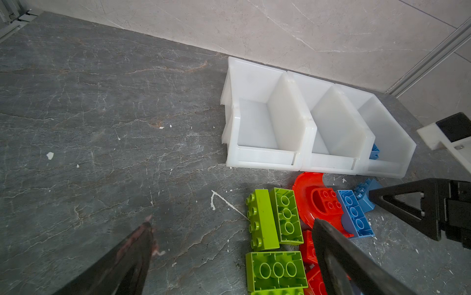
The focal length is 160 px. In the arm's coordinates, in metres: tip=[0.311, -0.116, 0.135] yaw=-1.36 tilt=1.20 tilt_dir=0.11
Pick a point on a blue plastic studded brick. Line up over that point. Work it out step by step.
Blue plastic studded brick: at (355, 223)
Spot straight below the gripper: (205, 265)
Error right in the picture ~ 0.212 m
Error up in the picture ~ 0.048 m
Picture right, in the arm's axes = (cos(yaw), sin(yaw)) = (cos(-1.36), sin(-1.36)) = (0.209, -0.978)
Picture up, in the arm's axes = (-sin(yaw), cos(yaw)) = (0.978, 0.209)
Move = error right * picture right + error up * picture up = 0.212 * (0.209, -0.978) + 0.048 * (0.978, 0.209) = (0.091, -0.197) m
Goal = tip + move = (0.311, -0.116) + (0.091, -0.197) = (0.402, -0.313) m
Length of the move = sqrt(0.091**2 + (-0.197)**2) = 0.217 m
Lined up already (within 0.02 m)? 0.217 >= 0.02, so no
